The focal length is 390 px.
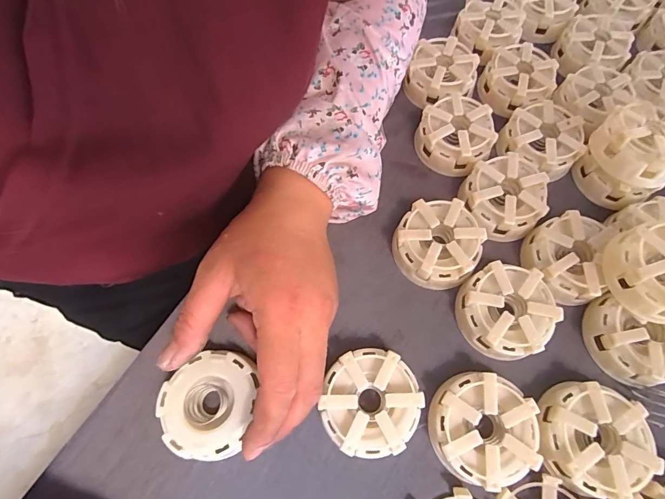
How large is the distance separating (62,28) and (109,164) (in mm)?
62

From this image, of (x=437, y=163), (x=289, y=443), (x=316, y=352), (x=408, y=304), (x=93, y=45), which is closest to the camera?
(x=93, y=45)

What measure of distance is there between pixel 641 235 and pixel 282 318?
0.24 meters

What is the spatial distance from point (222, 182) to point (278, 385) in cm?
12.4

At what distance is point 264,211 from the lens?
0.24 metres

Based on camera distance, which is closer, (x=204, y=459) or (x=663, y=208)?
(x=204, y=459)

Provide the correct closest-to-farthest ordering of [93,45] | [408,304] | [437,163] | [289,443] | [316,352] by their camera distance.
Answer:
[93,45], [316,352], [289,443], [408,304], [437,163]

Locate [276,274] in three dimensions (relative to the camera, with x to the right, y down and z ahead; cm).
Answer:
(-3.1, 1.4, 22.7)

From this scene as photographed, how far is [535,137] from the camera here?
0.31 m

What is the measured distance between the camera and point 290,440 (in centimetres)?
26.1

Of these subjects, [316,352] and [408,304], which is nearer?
[316,352]

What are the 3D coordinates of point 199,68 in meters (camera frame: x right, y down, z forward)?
(-0.070, -0.097, 0.209)

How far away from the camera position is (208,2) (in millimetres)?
196

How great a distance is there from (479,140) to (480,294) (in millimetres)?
140

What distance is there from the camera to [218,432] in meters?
0.25

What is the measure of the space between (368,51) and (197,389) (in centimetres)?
26.9

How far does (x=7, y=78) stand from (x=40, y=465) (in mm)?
1002

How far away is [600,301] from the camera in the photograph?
0.28 metres

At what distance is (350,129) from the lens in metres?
0.27

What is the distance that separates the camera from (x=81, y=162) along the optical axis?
20.2 cm

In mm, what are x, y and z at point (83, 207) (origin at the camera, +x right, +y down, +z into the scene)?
(-124, -22, 203)

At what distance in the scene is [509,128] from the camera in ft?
1.06

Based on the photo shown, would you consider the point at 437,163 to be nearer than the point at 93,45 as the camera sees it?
No
